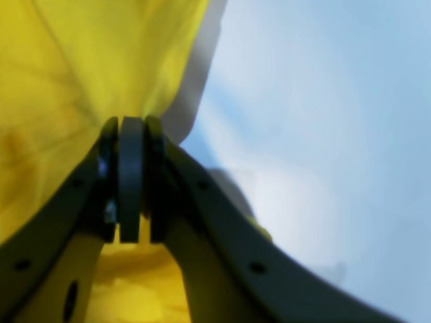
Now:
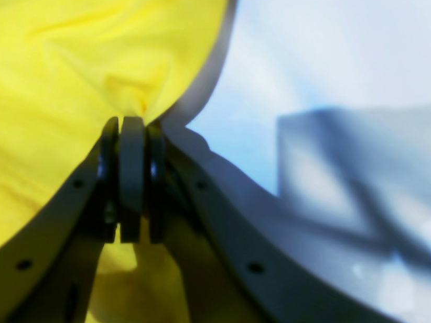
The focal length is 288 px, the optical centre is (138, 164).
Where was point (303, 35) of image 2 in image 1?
out of view
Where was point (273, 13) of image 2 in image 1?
out of view
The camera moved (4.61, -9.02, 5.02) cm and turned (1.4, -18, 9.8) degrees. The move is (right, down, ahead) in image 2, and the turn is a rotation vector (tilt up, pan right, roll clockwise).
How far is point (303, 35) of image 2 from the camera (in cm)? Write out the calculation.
Match in image 1: out of view, so can't triangulate
Estimated depth ≈ 9.2 cm
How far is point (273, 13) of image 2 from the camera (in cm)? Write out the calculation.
Match in image 1: out of view, so can't triangulate
Estimated depth ≈ 9.5 cm
